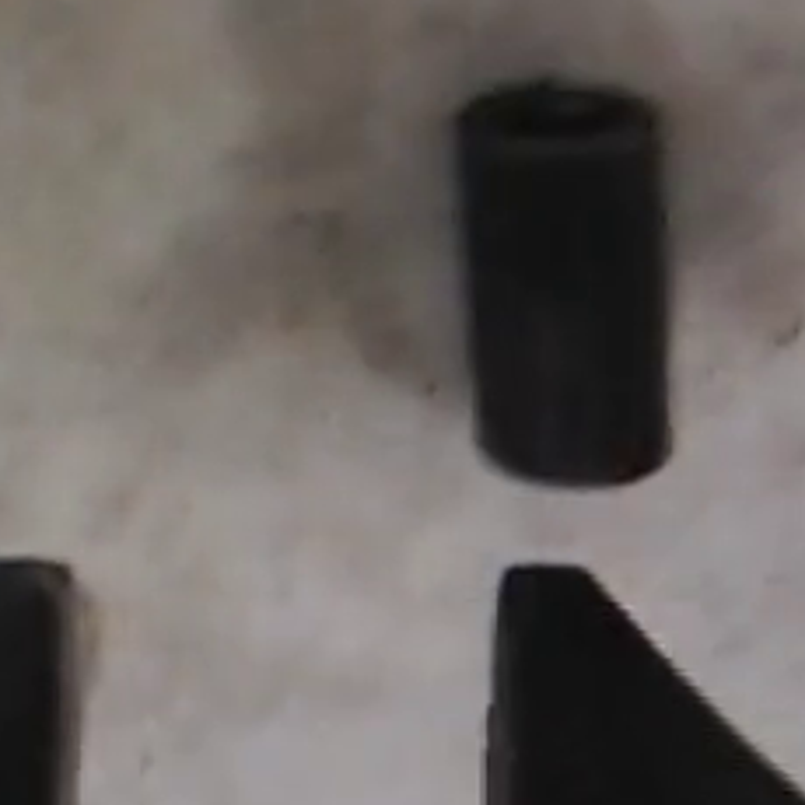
How wide is the short black sleeve, so I know how far to open the claw in cm?
Answer:
I'd put it at 1.8 centimeters.
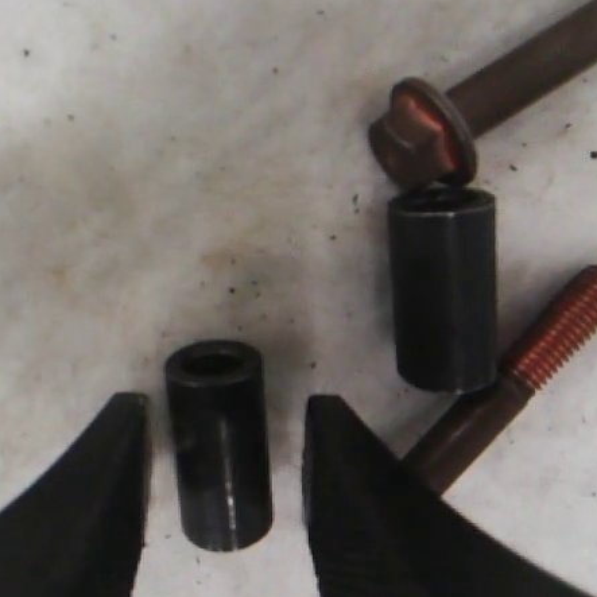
How wide is the black sleeve, so I know how far to open the claw in cm?
Answer:
I'd put it at 1.6 centimeters.
